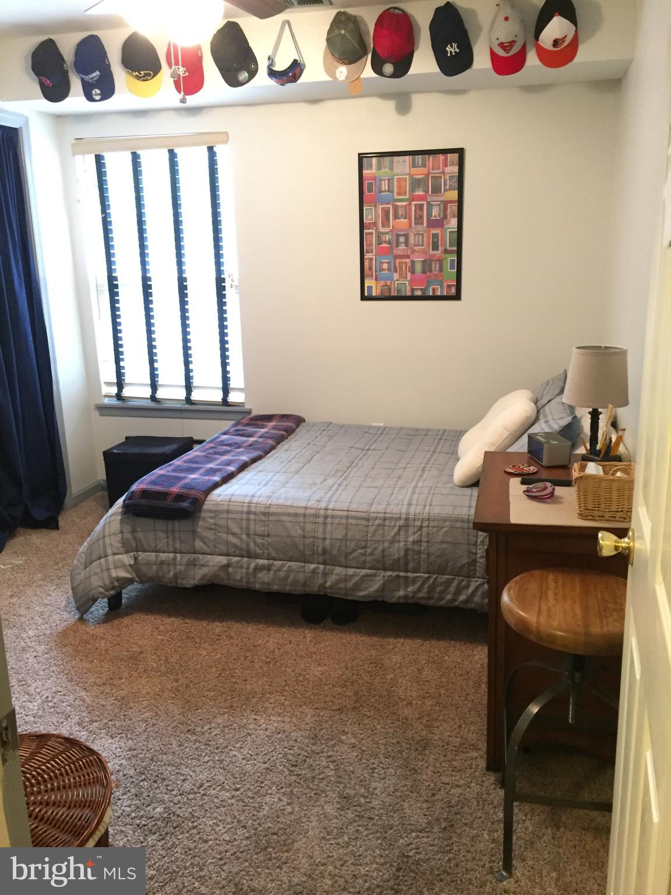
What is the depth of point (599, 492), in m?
1.87
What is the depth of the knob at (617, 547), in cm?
138.1
